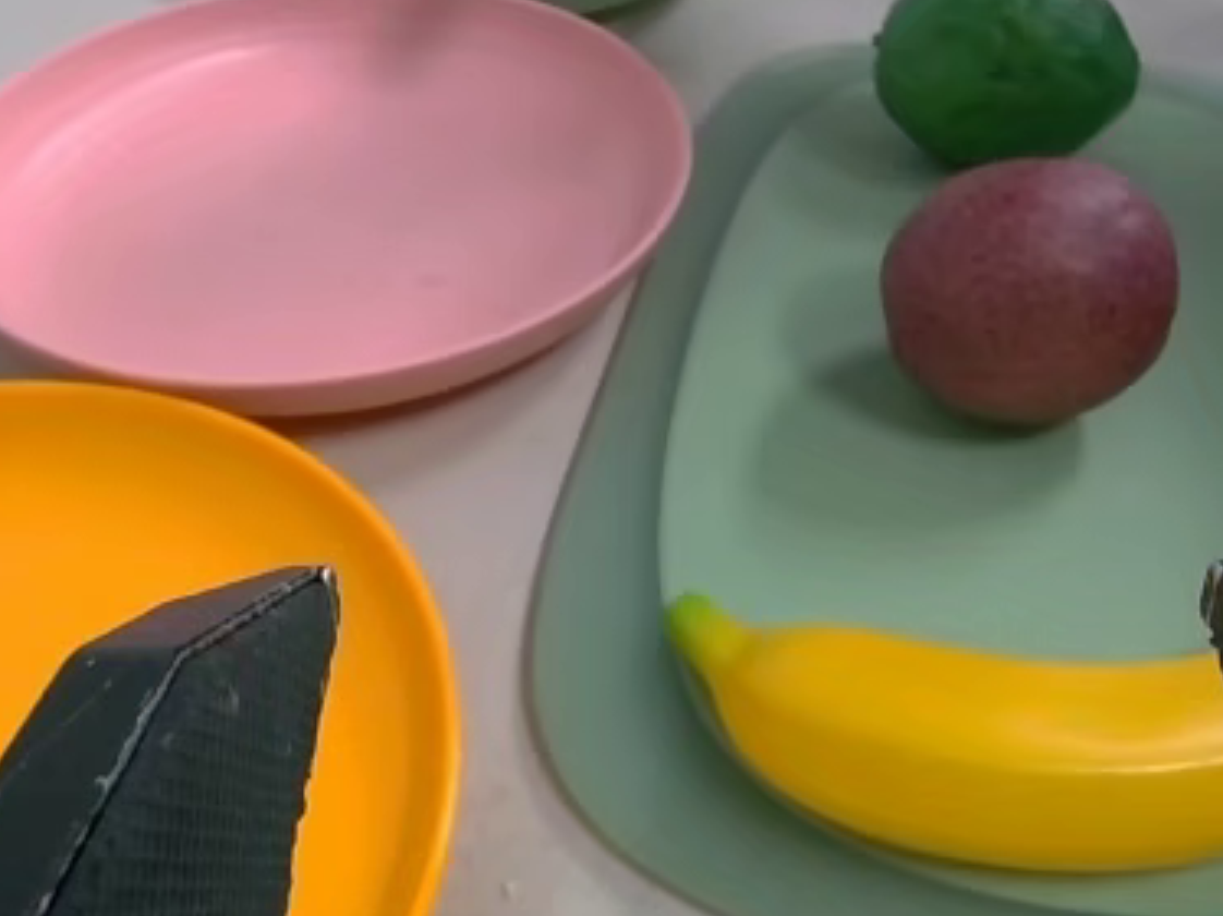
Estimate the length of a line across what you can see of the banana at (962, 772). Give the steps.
Real size ≈ 3.3 cm
Edges: (953, 859), (975, 654)
Size in pixels = √((975 - 953)² + (859 - 654)²) = 206 px
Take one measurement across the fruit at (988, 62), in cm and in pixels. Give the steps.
Real size ≈ 6.9 cm
Edges: (874, 78), (1133, 44)
Size in pixels = √((1133 - 874)² + (78 - 44)²) = 261 px
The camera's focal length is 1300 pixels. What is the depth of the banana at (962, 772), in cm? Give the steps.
Distance = focal length × real size / size in pixels = 1300 × 3.3 / 206 = 20.8 cm
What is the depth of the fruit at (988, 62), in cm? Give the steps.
Distance = focal length × real size / size in pixels = 1300 × 6.9 / 261 = 34.4 cm
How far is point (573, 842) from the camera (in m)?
0.22
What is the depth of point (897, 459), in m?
0.28
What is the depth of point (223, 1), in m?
0.38
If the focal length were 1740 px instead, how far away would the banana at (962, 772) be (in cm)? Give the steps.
Distance = focal length × real size / size in pixels = 1740 × 3.3 / 206 = 27.9 cm
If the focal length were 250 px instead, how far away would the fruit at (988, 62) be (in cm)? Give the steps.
Distance = focal length × real size / size in pixels = 250 × 6.9 / 261 = 6.6 cm
